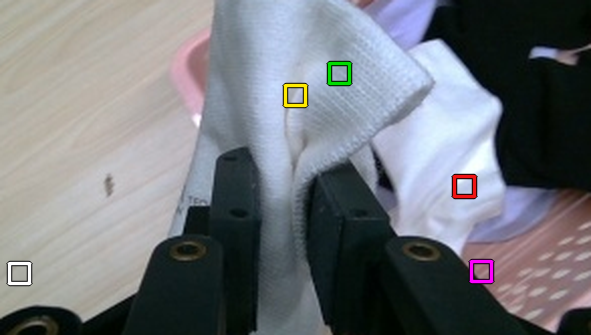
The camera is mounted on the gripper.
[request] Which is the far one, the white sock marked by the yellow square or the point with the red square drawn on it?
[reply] The point with the red square drawn on it.
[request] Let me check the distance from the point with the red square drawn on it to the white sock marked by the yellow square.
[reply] 7.4 inches.
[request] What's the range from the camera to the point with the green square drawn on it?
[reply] 3.9 inches.
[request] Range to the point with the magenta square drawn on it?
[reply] 11.1 inches.
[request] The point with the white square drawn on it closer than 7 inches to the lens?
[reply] No.
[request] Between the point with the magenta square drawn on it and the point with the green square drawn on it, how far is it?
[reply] 8.9 inches.
